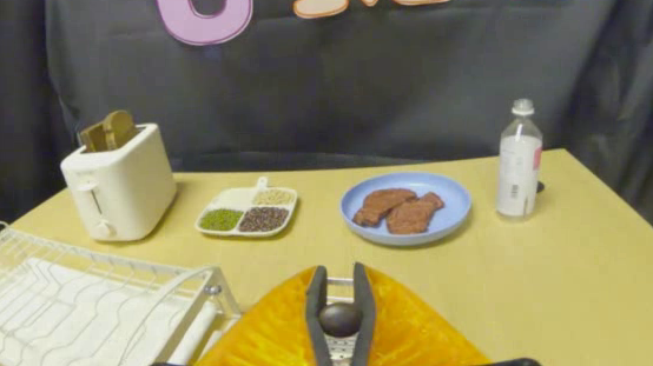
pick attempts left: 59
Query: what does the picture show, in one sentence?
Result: A gripper's view of a table set with a toaster, food on dishes, a bottle and a wire rack, against a dark backdrop.
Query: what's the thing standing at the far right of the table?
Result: a clear bottle with a label
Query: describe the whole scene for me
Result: A light wood-coloured table stands in front of a dark cloth backdrop with some colourful cutouts on it. On the table are a white toaster with brown slices, a divided dish of small grains or beans, a blue plate with two brown meat-like pieces, a clear bottle and a white wire rack. An orange and black gripper reaches in from the bottom.
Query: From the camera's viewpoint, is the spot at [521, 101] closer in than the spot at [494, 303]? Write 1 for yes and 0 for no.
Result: 0
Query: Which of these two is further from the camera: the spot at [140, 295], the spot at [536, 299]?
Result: spot at [140, 295]
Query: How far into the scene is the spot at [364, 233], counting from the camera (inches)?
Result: 21.3
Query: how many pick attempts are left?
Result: There are 59 pick attempts left.
